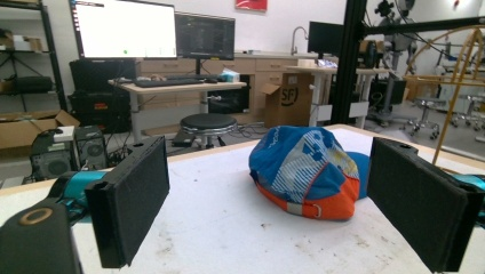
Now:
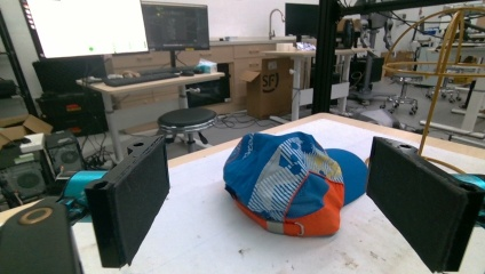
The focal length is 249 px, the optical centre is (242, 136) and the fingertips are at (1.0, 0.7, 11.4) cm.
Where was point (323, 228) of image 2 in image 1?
[338, 212]
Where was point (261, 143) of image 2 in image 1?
[286, 134]
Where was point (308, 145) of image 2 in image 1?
[328, 140]
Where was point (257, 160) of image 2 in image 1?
[282, 148]
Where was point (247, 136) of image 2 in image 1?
[273, 129]
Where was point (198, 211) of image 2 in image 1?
[224, 192]
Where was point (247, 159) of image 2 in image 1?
[272, 148]
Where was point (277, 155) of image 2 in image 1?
[301, 143]
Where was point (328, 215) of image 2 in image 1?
[344, 200]
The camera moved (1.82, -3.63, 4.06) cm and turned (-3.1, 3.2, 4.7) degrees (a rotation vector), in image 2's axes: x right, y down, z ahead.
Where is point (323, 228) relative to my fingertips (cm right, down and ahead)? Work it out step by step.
Match in image 1: (338, 212)
Lens distortion: small
Without the rotation = (338, 212) rotated by (3.1, -3.2, -4.7) degrees = (326, 189)
Shift in y = 189 - 228 = -39 px
Pixels from centre = 189 - 136 = 53 px
Depth = (focal length · move down - pixels from centre · move ahead) / shift = (249 · (-3.63) - 53 · 4.06) / (-39) = (-903.87 - 215.18) / (-39) = -1119.05 / (-39) = 28.7 cm
Right of the camera = (x - centre x) · depth / focal length = (323 - 242) · 28.7 / 249 = 9.3 cm
Down from the camera = (y - centre y) · depth / focal length = (228 - 136) · 28.7 / 249 = 10.6 cm
Offset = (right, down, depth) - fingertips = (9.3, 10.6, 28.7) - (1.0, 0.7, 11.4) = (8.3, 9.9, 17.3) cm
Between the fingers? no
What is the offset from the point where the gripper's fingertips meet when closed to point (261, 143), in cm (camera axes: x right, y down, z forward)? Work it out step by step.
Match in image 1: (286, 134)
Lens distortion: small
Without the rotation = (286, 134) rotated by (3.1, -3.2, -4.7) degrees = (271, 118)
Shift in y = 118 - 143 = -25 px
Pixels from centre = 118 - 136 = -18 px
Depth = (focal length · move down - pixels from centre · move ahead) / shift = (249 · (-3.63) - (-18) · 4.06) / (-25) = (-903.87 - (-73.08)) / (-25) = -830.79 / (-25) = 33.2 cm
Right of the camera = (x - centre x) · depth / focal length = (261 - 242) · 33.2 / 249 = 2.5 cm
Down from the camera = (y - centre y) · depth / focal length = (143 - 136) · 33.2 / 249 = 0.9 cm
Offset = (right, down, depth) - fingertips = (2.5, 0.9, 33.2) - (1.0, 0.7, 11.4) = (1.5, 0.2, 21.8) cm
Between the fingers? no
